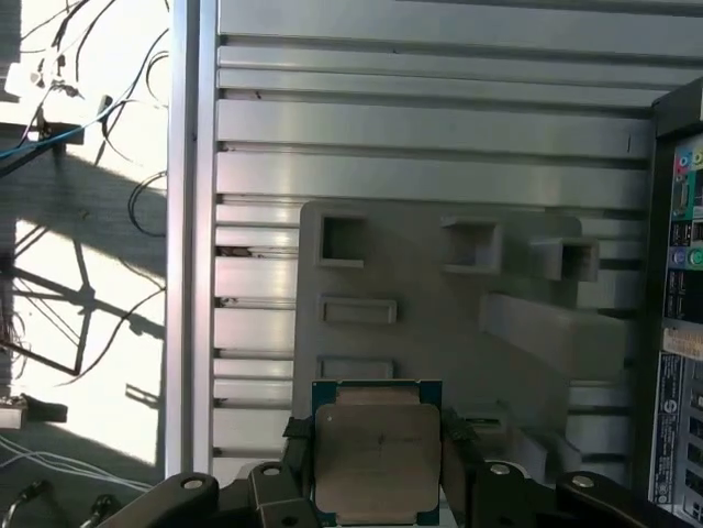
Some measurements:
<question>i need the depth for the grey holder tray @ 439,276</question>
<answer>I'd say 331 mm.</answer>
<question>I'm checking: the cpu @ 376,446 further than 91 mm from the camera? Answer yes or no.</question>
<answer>yes</answer>
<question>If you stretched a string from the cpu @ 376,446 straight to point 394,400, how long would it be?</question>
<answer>I get 16 mm.</answer>
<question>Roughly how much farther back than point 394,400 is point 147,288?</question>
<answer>992 mm farther.</answer>
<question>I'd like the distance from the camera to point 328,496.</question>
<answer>I'd say 141 mm.</answer>
